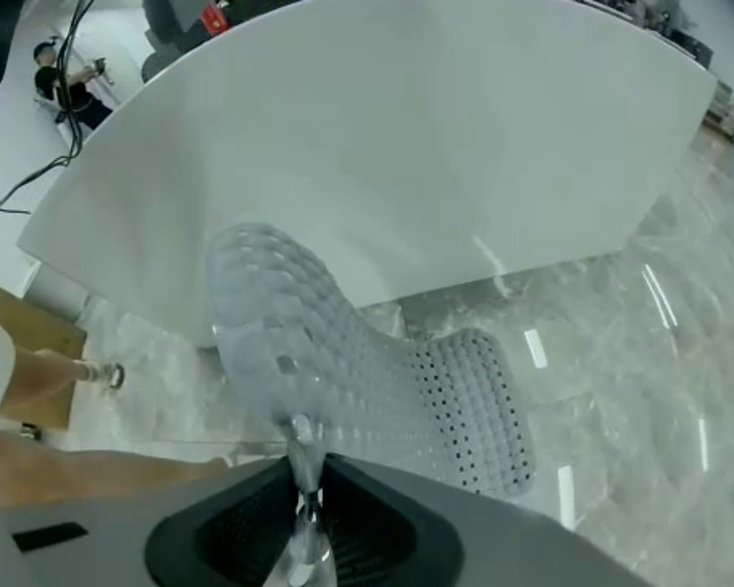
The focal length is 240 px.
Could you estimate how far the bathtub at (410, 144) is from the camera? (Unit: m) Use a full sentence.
In camera coordinates, the bathtub at (410, 144) has a depth of 0.352 m.
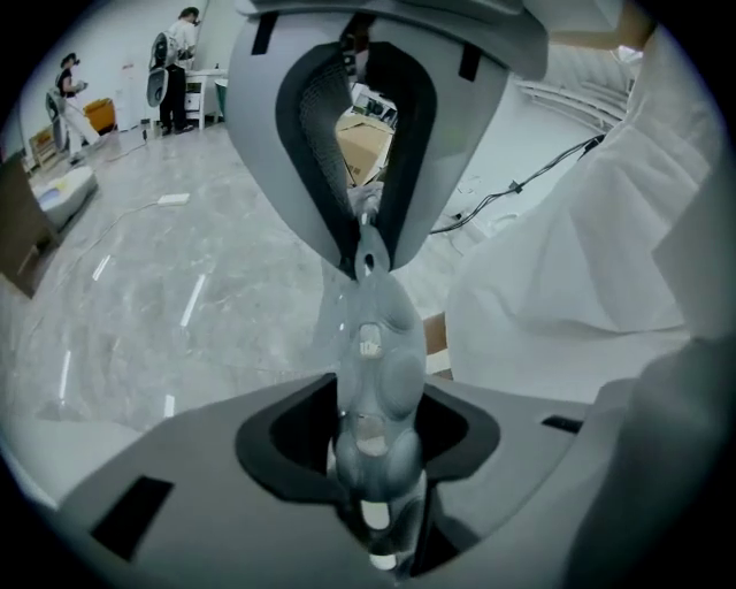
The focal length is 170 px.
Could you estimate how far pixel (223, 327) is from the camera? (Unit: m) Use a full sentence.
In camera coordinates, pixel (223, 327) has a depth of 0.634 m.
